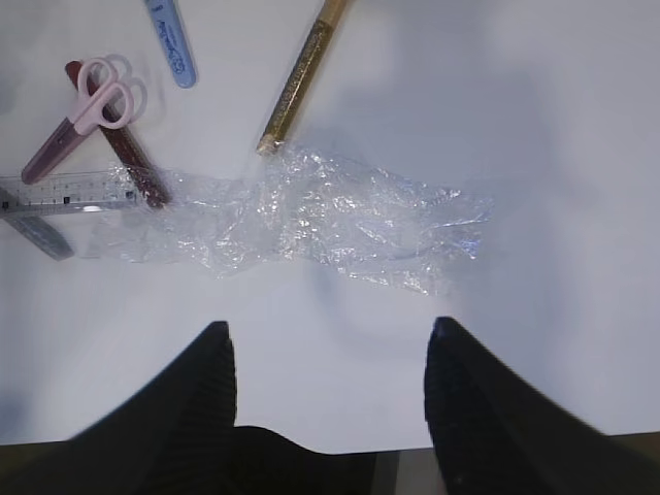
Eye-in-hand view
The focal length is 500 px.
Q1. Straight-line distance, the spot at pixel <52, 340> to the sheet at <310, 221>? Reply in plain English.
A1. Estimated: 23.2 centimetres.

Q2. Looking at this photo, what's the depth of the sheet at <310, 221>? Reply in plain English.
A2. About 35.7 centimetres.

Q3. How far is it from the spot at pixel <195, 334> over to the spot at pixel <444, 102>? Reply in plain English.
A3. 24.3 centimetres or so.

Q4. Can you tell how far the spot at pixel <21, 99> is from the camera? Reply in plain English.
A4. Somewhere near 40.6 centimetres.

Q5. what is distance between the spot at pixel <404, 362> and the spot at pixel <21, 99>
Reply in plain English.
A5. The distance is about 36.0 centimetres.

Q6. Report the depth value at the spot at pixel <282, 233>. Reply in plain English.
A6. The depth is 36.1 centimetres.

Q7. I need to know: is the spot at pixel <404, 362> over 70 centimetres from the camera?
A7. no

